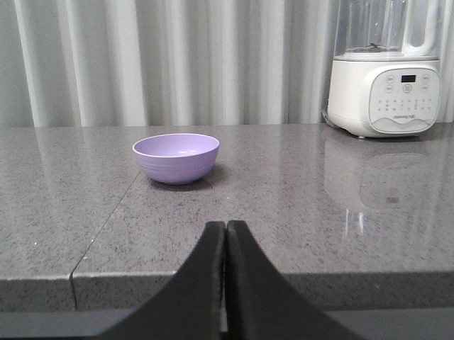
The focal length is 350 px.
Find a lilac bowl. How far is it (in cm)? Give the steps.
Location: (174, 159)
Opposite edges: (136, 159), (215, 159)
Size in pixels = 215 - 136 = 79 px
Real size ≈ 11.6 cm
Distance = focal length * real size / size in pixels = 350 * 11.6 / 79 = 51.4 cm
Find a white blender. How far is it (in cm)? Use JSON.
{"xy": [385, 88], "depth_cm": 71.1}
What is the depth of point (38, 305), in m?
0.34
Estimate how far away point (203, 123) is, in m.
0.97
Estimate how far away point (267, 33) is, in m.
0.91
